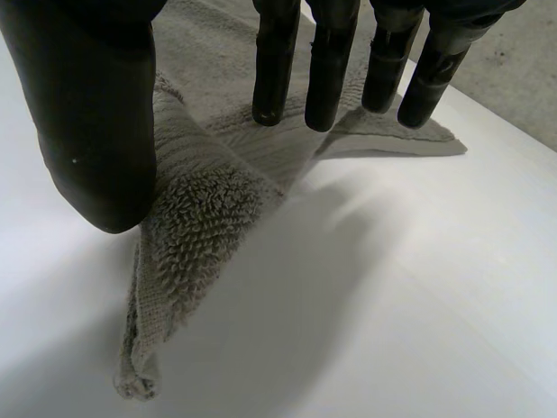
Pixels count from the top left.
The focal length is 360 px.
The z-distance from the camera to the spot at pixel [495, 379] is 27.1cm.
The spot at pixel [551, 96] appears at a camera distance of 54.5cm.
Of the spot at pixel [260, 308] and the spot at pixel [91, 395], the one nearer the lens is the spot at pixel [91, 395].
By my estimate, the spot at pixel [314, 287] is 27.7cm from the camera.
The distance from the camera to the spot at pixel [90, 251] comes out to 24.6cm.
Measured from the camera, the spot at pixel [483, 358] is 27.9cm away.
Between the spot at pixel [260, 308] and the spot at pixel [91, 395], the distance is 11.3cm.
